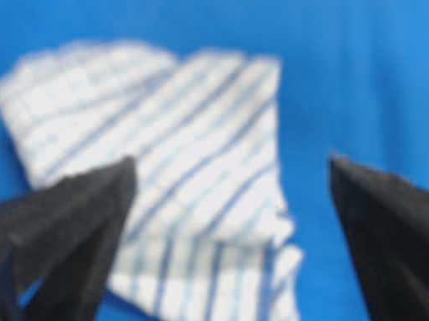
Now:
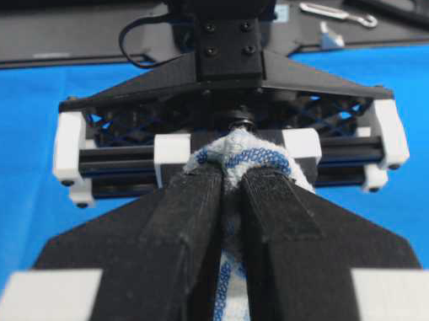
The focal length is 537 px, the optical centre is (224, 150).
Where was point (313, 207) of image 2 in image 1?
on the gripper
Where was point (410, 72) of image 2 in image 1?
out of view
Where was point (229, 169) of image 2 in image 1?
moved
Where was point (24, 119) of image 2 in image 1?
out of view
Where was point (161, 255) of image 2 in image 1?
on the gripper
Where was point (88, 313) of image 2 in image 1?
on the gripper
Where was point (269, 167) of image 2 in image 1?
moved
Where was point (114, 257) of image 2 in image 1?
on the gripper
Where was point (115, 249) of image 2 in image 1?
on the gripper
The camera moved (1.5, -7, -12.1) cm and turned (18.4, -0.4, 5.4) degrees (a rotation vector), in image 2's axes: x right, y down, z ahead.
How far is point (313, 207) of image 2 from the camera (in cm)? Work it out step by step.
In image 1: it moves with the camera, so can't triangulate
Estimated depth ≈ 10.5 cm
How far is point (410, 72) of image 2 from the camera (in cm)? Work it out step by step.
In image 1: out of view, so can't triangulate
Estimated depth ≈ 65.2 cm
